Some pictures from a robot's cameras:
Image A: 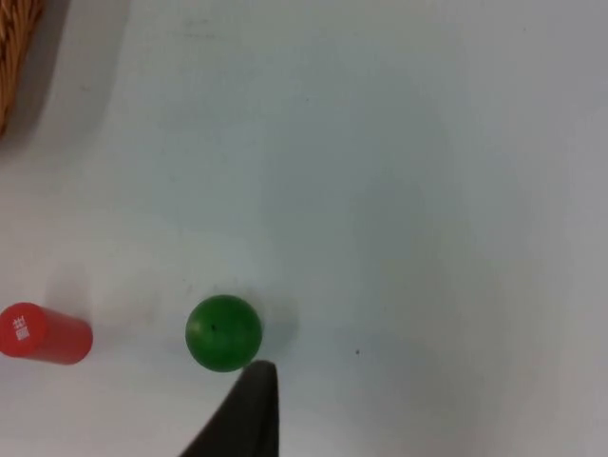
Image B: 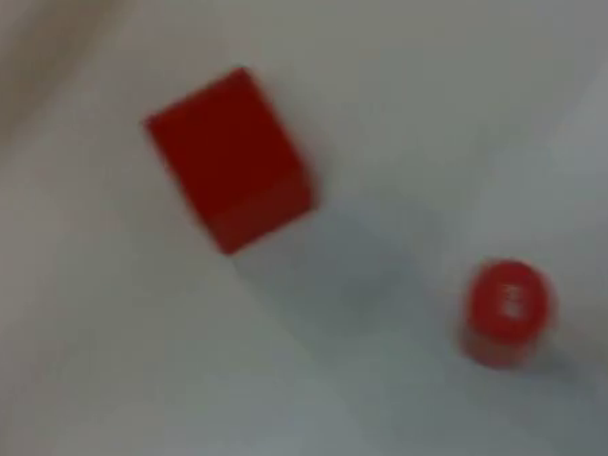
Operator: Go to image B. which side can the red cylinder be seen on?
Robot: Right
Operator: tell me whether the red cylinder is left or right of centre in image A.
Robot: Left
